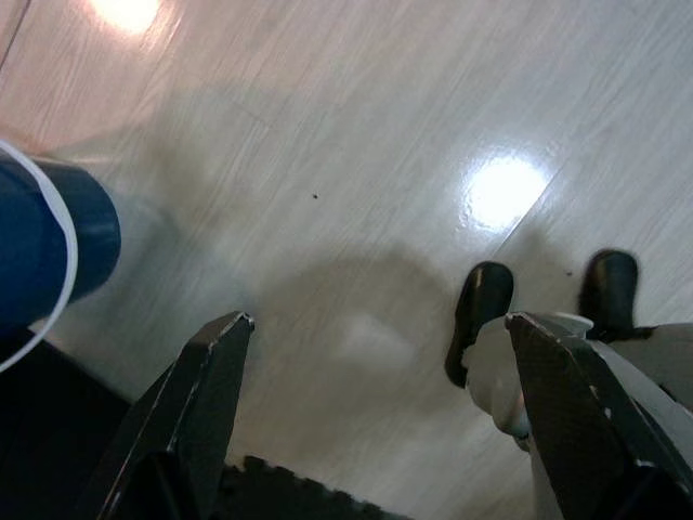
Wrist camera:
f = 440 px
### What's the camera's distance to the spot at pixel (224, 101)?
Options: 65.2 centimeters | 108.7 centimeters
65.2 centimeters

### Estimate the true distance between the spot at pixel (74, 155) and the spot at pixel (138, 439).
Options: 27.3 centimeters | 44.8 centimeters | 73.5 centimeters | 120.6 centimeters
73.5 centimeters

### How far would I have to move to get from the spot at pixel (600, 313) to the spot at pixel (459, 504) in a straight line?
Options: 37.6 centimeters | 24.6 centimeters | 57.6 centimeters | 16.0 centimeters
37.6 centimeters

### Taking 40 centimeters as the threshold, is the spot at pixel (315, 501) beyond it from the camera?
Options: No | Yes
Yes

